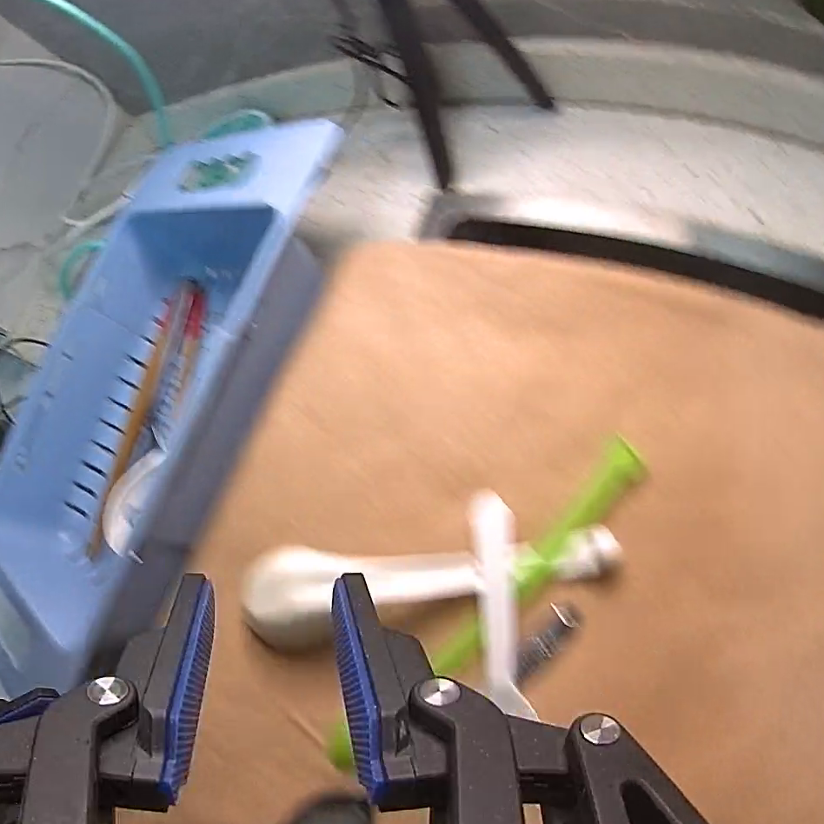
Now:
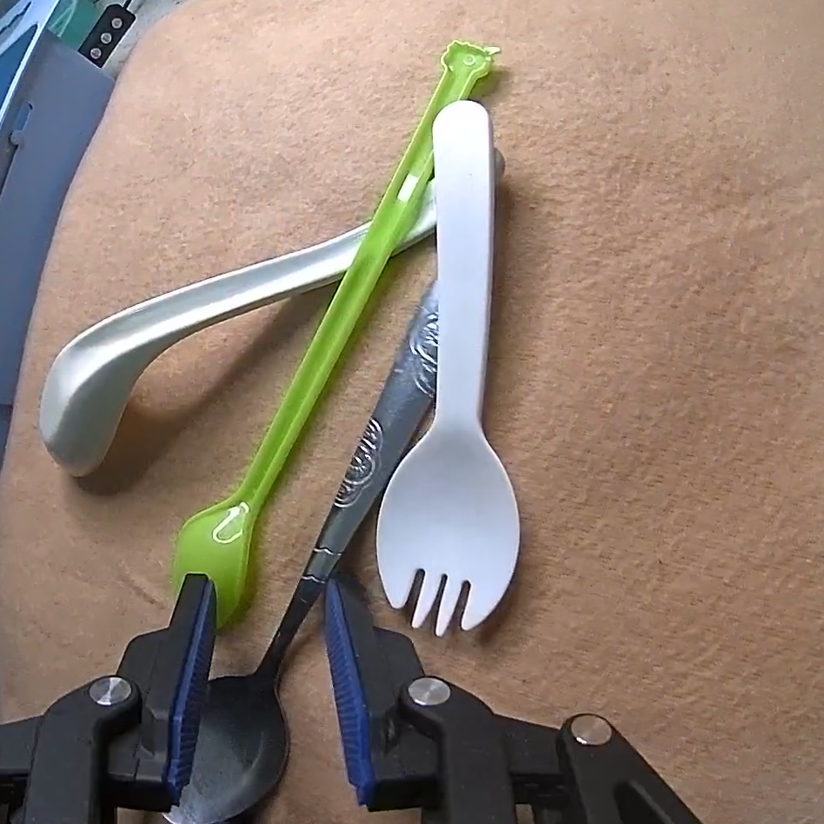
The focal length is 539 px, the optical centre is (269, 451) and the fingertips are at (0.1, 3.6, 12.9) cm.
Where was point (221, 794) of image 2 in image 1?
out of view
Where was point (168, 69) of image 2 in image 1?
[389, 314]
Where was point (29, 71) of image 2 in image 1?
[267, 269]
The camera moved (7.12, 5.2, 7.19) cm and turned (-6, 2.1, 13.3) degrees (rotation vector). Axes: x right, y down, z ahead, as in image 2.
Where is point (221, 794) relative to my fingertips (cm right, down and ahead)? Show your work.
Match in image 1: out of view, so can't triangulate
Depth by eye: about 12.3 cm
Right of the camera: about -1.3 cm
Down from the camera: about 9.2 cm
Offset = (right, down, depth) - fingertips = (-1.3, 9.2, 12.3) - (0.1, 3.6, 12.9) = (-1.4, 5.6, -0.6) cm
Between the fingers? no
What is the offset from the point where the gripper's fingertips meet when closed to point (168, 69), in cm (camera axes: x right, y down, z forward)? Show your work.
Match in image 1: (389, 314)
Lens distortion: too large to triangulate
Depth by eye: about 17.7 cm
Right of the camera: about -4.1 cm
Down from the camera: about -15.6 cm
Offset = (right, down, depth) - fingertips = (-4.1, -15.6, 17.7) - (0.1, 3.6, 12.9) = (-4.2, -19.2, 4.8) cm
Between the fingers? no
